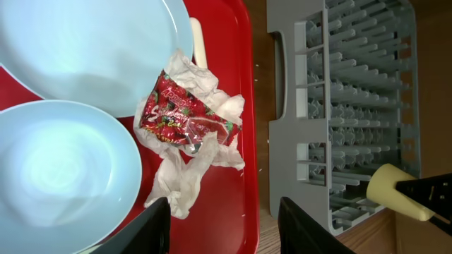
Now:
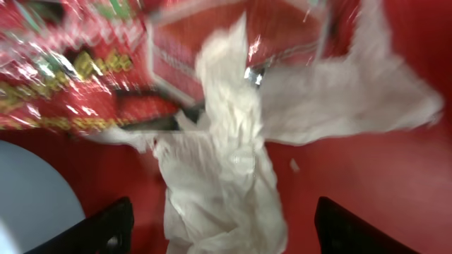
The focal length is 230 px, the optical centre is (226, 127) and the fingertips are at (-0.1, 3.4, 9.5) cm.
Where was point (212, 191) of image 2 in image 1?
[174, 177]
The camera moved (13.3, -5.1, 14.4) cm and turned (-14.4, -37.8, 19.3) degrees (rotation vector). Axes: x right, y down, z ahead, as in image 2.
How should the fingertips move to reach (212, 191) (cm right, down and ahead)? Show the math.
In image 1: (174, 177)
Lens distortion: small
With the camera's turn undone = (174, 177) rotated by (14.4, 37.8, -19.3) degrees = (342, 107)
Disparity in x = 342 - 212 = 130 px
Pixels from centre = 342 - 226 = 116 px
Depth = (focal length * move right - pixels from centre * move ahead) / disparity = (230 * 13.3 - 116 * 14.4) / 130 = (3059 - 1670.4) / 130 = 1388.6 / 130 = 10.7 cm
Right of the camera = (x - centre x) * depth / focal length = (212 - 226) * 10.7 / 230 = -0.7 cm
Down from the camera = (y - centre y) * depth / focal length = (191 - 127) * 10.7 / 230 = 3.0 cm
From the fingertips = (right, down, depth) - fingertips = (-0.7, 3.0, 10.7) - (-0.1, 3.4, 9.5) = (-0.6, -0.4, 1.2) cm
Between the fingers? maybe
